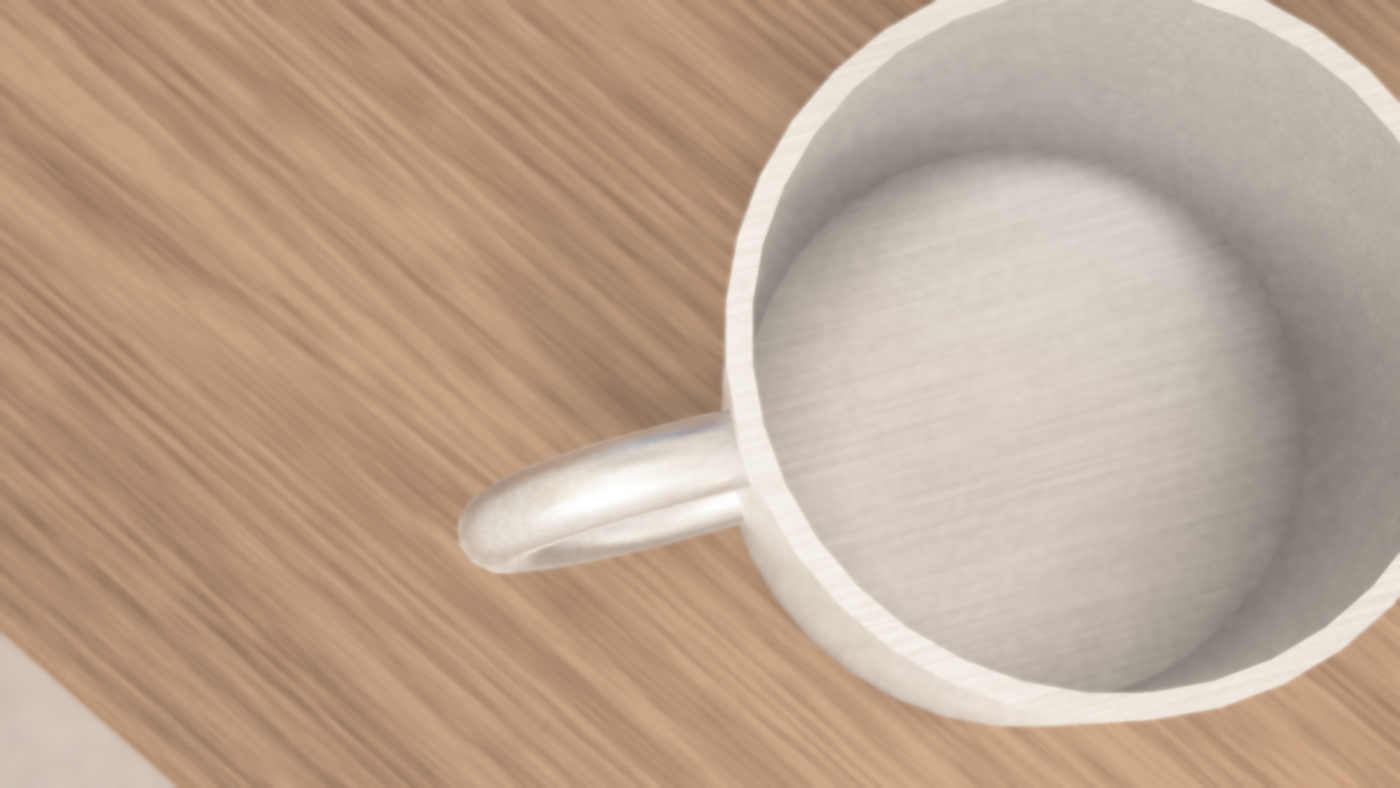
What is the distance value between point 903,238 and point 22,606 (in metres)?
0.141

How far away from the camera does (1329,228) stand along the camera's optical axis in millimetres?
316

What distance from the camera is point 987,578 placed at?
0.349 meters

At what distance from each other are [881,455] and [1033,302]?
3.2cm

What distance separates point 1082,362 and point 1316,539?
0.046 m

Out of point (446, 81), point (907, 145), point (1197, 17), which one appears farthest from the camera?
point (446, 81)

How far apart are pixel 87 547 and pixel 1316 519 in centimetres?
17.7

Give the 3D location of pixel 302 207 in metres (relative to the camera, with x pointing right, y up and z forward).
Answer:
(-0.060, 0.028, 0.361)

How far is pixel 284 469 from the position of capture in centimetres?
35.5

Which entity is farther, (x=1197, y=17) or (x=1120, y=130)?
(x=1120, y=130)

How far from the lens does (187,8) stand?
0.366m

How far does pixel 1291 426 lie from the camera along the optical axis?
1.155 ft

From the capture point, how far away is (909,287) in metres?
0.355

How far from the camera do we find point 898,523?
35.0 cm

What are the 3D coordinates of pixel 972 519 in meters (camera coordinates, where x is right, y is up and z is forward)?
(0.040, -0.018, 0.350)

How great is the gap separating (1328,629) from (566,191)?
0.461 ft

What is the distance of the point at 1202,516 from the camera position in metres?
0.350

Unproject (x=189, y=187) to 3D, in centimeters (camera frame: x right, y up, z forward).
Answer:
(-7.7, 3.1, 36.2)

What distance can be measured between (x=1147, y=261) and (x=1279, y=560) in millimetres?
48

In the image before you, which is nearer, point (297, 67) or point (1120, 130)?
point (1120, 130)

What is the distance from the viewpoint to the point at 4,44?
36.5cm

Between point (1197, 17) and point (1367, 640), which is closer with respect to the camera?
point (1197, 17)

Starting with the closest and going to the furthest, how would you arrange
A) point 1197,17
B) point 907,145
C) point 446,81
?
point 1197,17
point 907,145
point 446,81
